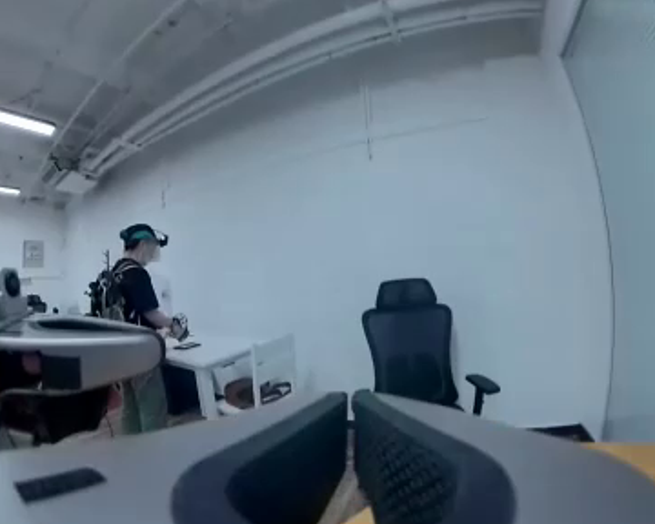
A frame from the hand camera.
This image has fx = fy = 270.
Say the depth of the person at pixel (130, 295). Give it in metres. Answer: Around 1.432 metres.
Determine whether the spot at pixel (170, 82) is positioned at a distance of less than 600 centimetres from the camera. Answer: Yep.
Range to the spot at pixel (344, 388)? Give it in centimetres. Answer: Roughly 196.6 centimetres.
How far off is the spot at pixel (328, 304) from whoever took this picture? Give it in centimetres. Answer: Its depth is about 201.8 centimetres.
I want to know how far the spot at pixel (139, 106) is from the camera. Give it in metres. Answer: The depth is 2.793 metres.
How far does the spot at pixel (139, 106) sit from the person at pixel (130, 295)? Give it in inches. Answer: Approximately 109.1 inches.
